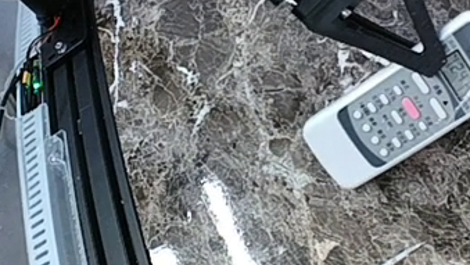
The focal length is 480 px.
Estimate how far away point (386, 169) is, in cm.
28.7
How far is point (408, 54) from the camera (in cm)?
25.4
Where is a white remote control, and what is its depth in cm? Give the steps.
Pixel: (398, 111)
Endpoints: (386, 67), (436, 139)
Size in the image = sqrt((436 - 386)**2 + (139 - 67)**2) = 88 px
Physical size ~ 5.4 cm
Depth = focal length * physical size / size in the image = 480 * 5.4 / 88 = 29.5 cm
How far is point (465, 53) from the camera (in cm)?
27.3
